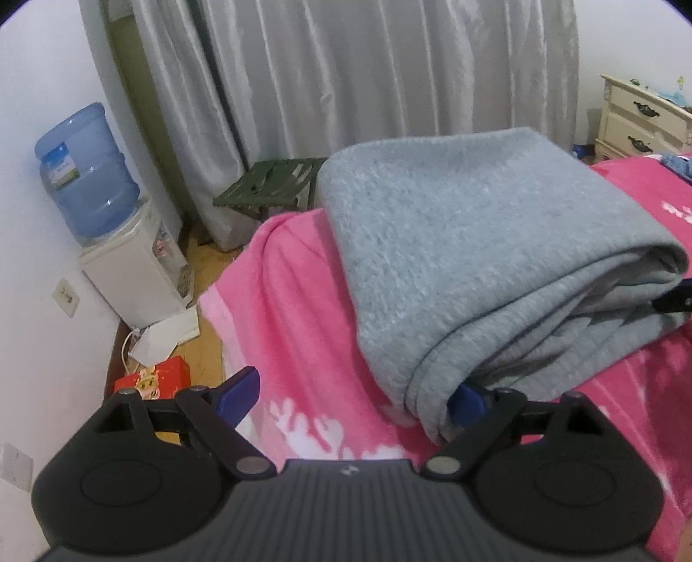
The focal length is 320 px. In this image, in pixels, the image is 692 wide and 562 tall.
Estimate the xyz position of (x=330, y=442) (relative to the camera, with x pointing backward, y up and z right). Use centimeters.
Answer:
(-14.3, -7.0, -0.8)

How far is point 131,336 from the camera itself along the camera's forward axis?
0.847m

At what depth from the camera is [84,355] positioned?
637 millimetres

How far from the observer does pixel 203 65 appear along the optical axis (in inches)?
29.91

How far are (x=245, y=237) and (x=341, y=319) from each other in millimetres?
966

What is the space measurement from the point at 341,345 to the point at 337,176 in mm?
110

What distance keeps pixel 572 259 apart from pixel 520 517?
11.3 centimetres

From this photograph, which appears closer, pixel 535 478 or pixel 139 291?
pixel 535 478

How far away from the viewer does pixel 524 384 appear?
0.417ft

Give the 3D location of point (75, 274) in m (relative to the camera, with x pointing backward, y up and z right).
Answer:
(-0.675, 0.059, -0.772)

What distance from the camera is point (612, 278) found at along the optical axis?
0.122 meters

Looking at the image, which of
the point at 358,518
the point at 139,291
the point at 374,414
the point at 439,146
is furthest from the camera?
the point at 139,291

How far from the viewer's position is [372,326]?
133mm

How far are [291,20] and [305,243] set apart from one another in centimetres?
96.8

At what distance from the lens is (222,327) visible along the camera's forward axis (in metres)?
0.215

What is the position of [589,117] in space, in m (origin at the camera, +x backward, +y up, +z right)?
(-1.079, 0.886, 1.202)

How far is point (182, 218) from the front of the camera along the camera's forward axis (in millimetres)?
1264

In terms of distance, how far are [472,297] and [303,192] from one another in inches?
30.21

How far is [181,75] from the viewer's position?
0.774 metres

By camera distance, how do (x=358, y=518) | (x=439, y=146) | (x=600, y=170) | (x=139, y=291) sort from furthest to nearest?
(x=139, y=291) > (x=600, y=170) > (x=439, y=146) > (x=358, y=518)

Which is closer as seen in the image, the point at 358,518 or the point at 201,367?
the point at 358,518

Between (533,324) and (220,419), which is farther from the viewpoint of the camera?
(533,324)

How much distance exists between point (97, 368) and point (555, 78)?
187.8 centimetres
